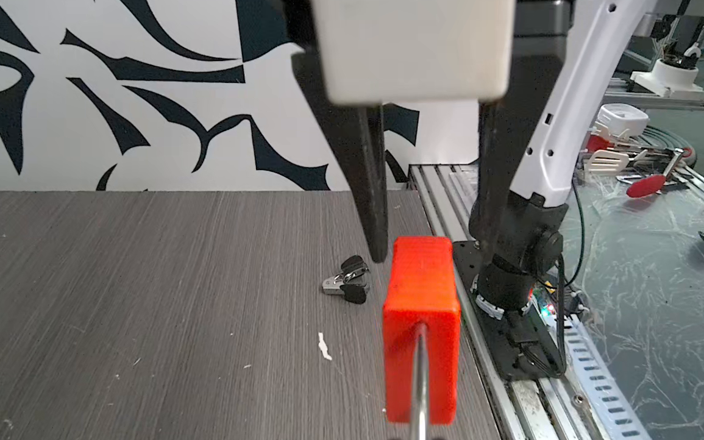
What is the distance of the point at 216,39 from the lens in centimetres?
59.9

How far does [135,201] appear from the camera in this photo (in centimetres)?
61.7

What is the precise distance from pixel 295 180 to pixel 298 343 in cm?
35.0

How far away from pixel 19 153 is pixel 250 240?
379 mm

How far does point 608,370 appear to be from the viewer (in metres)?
0.39

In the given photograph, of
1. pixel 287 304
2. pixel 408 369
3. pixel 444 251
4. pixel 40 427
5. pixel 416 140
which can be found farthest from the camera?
pixel 416 140

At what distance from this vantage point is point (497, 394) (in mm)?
372

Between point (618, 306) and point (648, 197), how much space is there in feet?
1.01

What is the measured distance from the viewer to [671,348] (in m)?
0.40

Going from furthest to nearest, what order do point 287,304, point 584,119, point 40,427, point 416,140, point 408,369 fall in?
point 416,140 > point 287,304 > point 40,427 > point 584,119 > point 408,369

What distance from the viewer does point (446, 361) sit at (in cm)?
10.6

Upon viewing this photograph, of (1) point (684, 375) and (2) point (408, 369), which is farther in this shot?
(1) point (684, 375)

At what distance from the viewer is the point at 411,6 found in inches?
2.57

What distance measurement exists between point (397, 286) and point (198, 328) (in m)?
0.37

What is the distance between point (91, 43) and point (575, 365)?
69.7 cm

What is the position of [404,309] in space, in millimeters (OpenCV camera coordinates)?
(14, 22, 103)

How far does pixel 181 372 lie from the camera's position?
39.9 centimetres

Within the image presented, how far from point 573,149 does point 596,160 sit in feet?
1.52

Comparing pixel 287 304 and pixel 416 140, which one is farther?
pixel 416 140

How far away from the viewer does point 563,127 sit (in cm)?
33.0

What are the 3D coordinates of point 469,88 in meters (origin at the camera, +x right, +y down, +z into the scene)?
(0.022, -0.022, 0.072)

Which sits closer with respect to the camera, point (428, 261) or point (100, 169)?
point (428, 261)

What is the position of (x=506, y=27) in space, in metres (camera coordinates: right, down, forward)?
(0.026, -0.030, 0.065)
